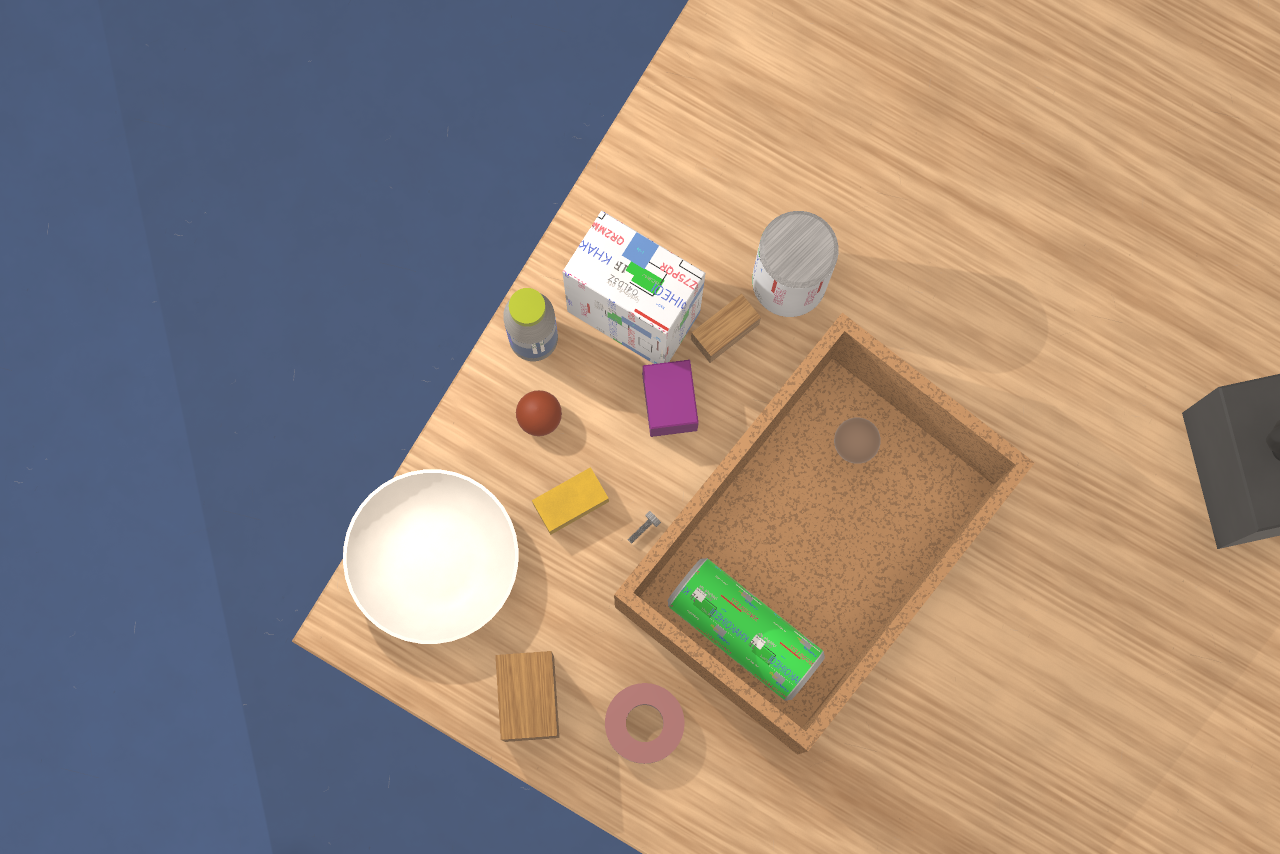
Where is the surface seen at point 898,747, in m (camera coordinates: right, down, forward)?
(0.220, 0.273, 1.951)

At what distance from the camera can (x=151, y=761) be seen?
2.819m

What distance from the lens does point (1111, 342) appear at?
2.009 meters

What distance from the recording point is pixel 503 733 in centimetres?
188.8

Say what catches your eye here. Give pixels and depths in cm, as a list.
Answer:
- block (570, 501): 196.0 cm

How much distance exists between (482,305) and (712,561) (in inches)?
39.96

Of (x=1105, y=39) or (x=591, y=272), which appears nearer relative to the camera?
(x=591, y=272)

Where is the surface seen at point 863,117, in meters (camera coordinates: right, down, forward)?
(0.200, -0.276, 2.042)

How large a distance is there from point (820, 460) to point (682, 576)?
0.516 ft

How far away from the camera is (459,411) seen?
6.551 ft

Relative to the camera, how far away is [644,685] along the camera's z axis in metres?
1.940

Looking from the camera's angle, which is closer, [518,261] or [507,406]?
[507,406]

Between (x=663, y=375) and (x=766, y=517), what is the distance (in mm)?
153

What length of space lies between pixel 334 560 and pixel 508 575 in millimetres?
954

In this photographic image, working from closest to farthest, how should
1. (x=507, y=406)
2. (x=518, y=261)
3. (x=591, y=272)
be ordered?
(x=591, y=272) < (x=507, y=406) < (x=518, y=261)

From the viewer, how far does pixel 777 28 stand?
205.5 centimetres

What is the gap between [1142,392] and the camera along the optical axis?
6.568 ft

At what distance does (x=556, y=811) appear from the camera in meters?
2.812
